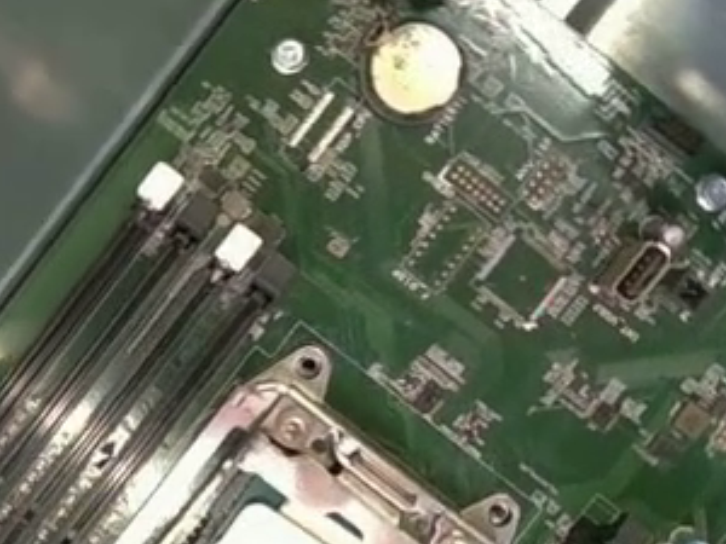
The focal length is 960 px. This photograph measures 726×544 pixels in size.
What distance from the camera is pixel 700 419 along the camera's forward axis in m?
0.228

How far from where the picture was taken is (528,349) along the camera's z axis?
226mm

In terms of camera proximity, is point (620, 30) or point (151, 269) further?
point (620, 30)

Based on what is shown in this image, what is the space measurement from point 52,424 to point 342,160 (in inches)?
3.55

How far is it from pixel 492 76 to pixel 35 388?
0.127m

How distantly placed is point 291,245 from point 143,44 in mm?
60

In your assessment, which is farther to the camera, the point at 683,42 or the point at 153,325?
the point at 683,42

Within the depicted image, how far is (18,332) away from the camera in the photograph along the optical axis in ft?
0.702

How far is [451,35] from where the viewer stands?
22.1 cm

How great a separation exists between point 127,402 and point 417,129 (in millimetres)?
91

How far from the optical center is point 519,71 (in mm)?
223

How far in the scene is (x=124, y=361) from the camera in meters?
0.215

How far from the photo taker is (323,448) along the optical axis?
221mm

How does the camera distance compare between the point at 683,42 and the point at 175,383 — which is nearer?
the point at 175,383

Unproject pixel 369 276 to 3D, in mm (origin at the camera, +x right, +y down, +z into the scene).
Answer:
(1, 1, 222)

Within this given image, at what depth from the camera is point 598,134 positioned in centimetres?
22.5

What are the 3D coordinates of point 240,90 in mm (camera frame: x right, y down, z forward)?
(-28, -41, 217)

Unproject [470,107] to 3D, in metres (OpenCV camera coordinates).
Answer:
(0.024, -0.037, 0.222)

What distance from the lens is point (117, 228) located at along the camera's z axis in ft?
0.698

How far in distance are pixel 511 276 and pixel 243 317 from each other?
0.063 meters

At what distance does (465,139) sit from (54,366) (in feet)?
0.353
